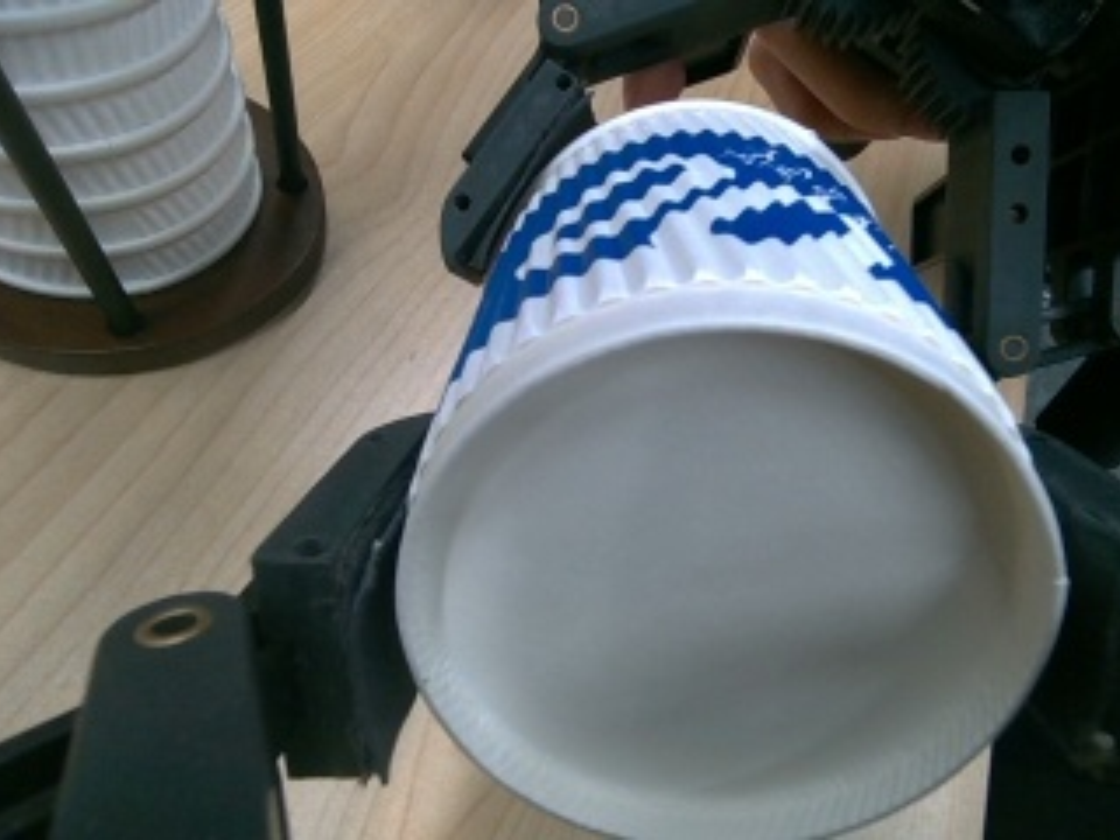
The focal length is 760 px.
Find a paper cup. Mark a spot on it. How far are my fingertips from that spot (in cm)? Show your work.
Where the fingertips would meet: at (681, 470), depth ≈ 11.4 cm
Paper cup: at (733, 568), depth ≈ 7.0 cm
Forward = object depth − fingertip depth = 7.0 − 11.4 = -4.4 cm
Right of the fingertips ≈ 0.1 cm
Down from the fingertips ≈ 0.6 cm
Straight-line distance = √(forward² + right² + down²) = √((-4.4)² + 0.1² + 0.6²) = 4.4 cm
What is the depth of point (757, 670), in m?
0.074
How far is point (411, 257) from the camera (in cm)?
23.9
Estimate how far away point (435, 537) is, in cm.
6.9
